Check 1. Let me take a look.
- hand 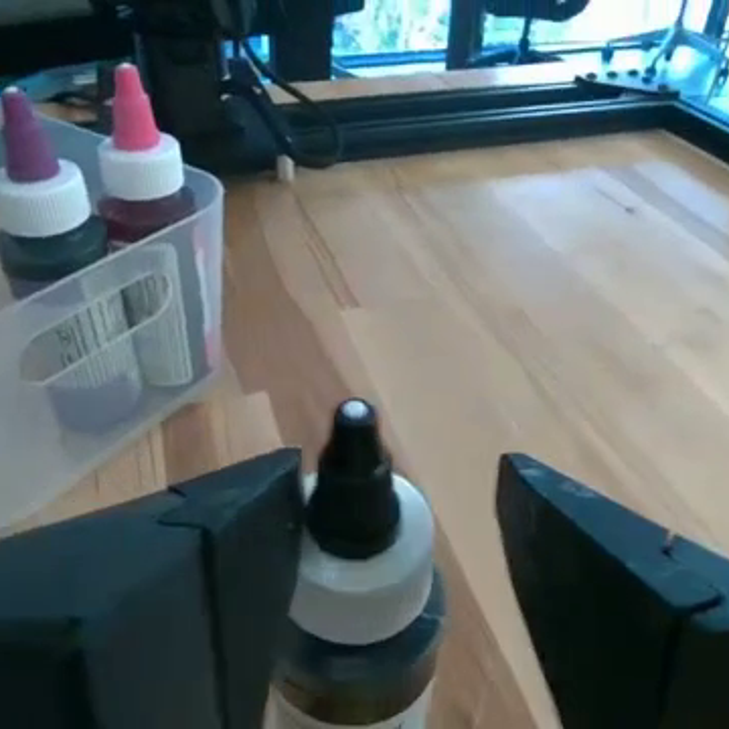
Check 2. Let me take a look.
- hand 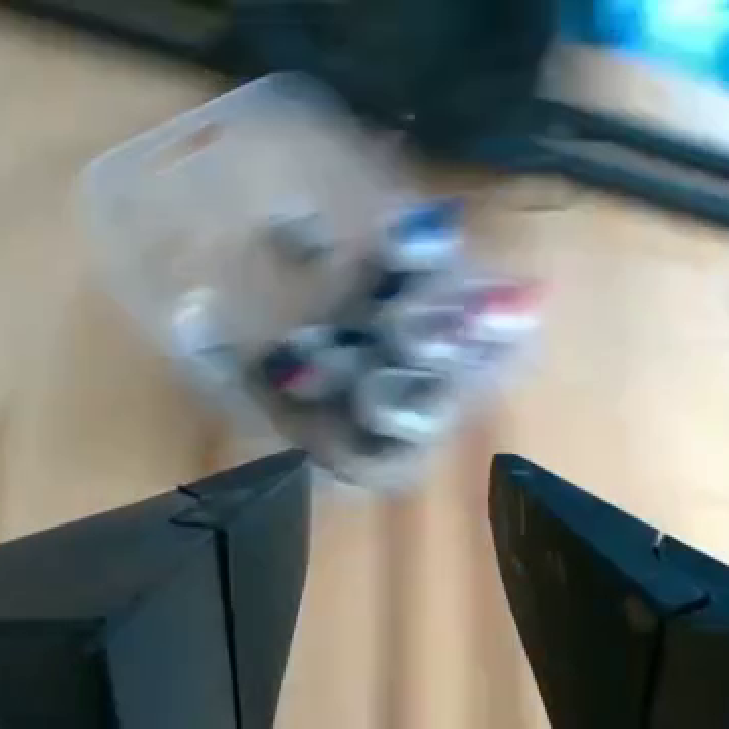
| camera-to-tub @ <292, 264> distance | 15.3 in |
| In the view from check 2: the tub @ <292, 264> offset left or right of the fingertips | 1.7 in left |
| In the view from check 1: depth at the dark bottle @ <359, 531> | 3.7 in |
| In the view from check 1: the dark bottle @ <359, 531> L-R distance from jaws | 0.3 in left |
